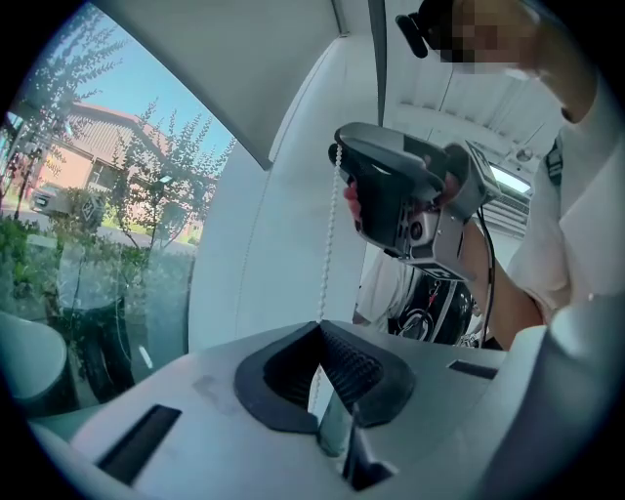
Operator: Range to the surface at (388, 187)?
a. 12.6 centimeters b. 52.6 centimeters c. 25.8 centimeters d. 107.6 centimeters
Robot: a
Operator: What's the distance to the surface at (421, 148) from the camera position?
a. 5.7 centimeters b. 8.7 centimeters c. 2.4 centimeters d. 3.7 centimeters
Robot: b
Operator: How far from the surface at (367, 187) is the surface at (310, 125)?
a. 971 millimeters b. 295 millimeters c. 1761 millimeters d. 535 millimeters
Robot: b
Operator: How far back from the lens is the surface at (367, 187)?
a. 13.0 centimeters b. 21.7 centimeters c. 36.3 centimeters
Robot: a
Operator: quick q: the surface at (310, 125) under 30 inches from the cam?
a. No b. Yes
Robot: b
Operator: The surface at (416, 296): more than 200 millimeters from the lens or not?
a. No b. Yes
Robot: b
